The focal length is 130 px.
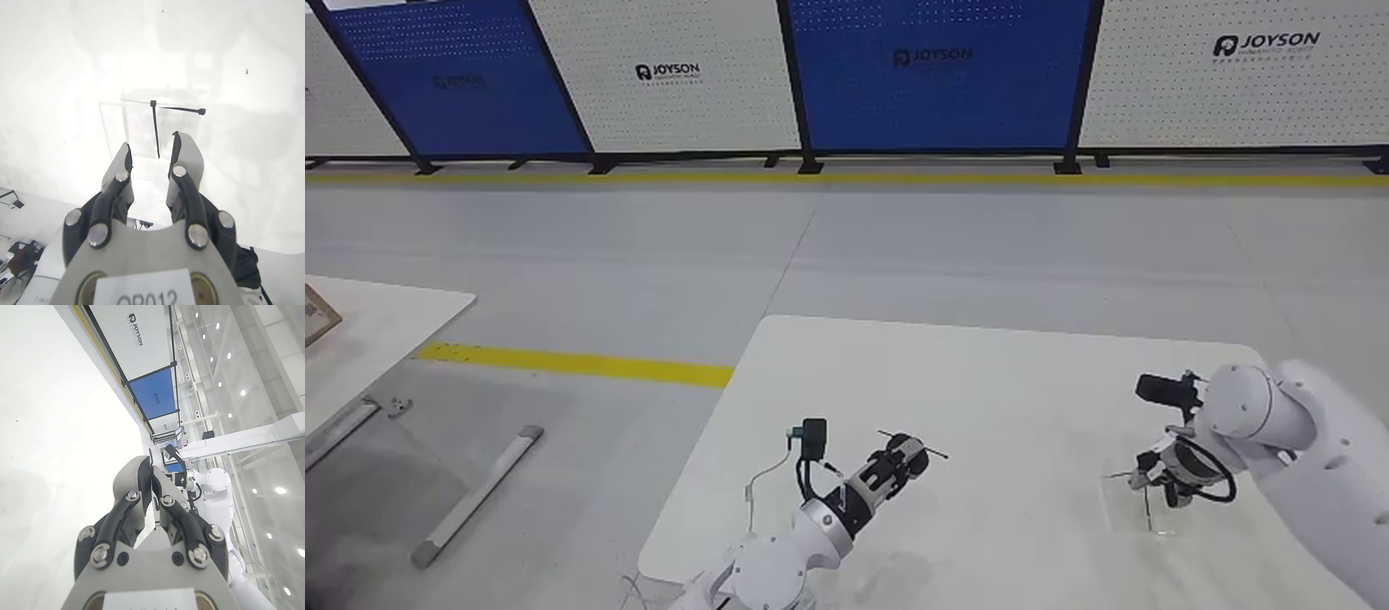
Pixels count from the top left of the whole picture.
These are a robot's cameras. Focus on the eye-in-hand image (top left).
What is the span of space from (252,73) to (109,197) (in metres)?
0.155

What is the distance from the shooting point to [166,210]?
0.257 meters

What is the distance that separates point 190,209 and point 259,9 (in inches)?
5.94

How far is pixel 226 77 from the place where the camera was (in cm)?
11.5

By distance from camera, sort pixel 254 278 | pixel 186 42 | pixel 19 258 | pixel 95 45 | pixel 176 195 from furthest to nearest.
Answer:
pixel 19 258
pixel 254 278
pixel 95 45
pixel 186 42
pixel 176 195

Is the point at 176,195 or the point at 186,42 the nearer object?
the point at 176,195

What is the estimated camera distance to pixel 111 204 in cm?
7.3

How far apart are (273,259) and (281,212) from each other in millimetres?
2079

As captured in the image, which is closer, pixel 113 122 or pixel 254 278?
pixel 113 122

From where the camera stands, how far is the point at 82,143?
0.215 m

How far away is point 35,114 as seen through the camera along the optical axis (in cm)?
20.2

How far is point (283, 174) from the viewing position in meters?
0.155

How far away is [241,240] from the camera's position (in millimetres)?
246

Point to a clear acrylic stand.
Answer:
[114,127]

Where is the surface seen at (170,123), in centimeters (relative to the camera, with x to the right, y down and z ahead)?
(2.3, -3.6, 15.6)

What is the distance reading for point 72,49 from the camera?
13.5 cm

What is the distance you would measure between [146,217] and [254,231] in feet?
0.659

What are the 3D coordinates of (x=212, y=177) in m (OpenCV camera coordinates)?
(0.087, 0.035, 0.185)
